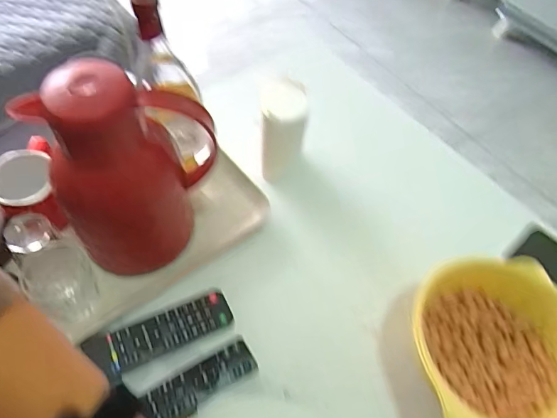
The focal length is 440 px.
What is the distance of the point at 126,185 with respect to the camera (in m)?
0.412

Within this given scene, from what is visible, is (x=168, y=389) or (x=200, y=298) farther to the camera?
(x=200, y=298)

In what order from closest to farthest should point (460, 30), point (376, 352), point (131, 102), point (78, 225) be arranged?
1. point (131, 102)
2. point (78, 225)
3. point (376, 352)
4. point (460, 30)

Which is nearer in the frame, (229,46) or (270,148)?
(270,148)

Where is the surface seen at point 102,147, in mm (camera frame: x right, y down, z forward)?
(-158, -55, 384)

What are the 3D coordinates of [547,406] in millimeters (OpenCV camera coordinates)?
(268, 197, 461)

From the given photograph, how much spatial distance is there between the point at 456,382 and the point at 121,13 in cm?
94.3

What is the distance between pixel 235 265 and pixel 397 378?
0.741ft

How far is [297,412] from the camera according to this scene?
0.475 metres

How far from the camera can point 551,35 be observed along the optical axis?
165.2 centimetres

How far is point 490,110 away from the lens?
1478 millimetres

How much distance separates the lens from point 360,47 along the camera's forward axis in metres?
1.599

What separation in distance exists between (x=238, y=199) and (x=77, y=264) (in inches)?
8.73

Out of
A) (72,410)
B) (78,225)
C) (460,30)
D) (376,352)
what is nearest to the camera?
(72,410)

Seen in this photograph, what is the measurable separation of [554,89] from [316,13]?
0.838m

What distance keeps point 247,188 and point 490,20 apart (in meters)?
1.619

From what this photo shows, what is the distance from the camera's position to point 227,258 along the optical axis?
55.4cm

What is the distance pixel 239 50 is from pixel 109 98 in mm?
1324

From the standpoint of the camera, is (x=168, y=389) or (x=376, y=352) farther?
(x=376, y=352)

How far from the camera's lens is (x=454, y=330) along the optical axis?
1.601 ft

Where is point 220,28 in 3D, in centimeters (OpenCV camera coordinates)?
(-21.4, -66.0, 159.6)

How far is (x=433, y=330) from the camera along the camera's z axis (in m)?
0.483

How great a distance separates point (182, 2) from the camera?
161.6 cm
